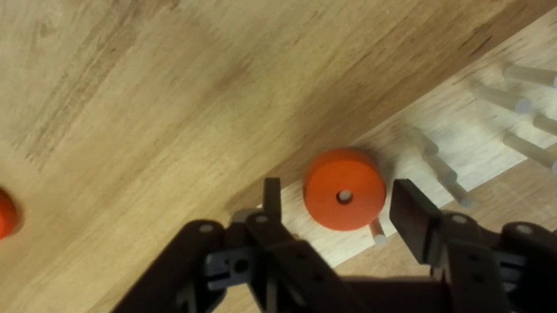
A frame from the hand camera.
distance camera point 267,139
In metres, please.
0.187 m
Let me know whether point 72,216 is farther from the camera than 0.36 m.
no
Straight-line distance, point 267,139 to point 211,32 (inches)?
2.4 in
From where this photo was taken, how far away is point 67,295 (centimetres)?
23.2 cm
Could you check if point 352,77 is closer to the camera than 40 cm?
yes
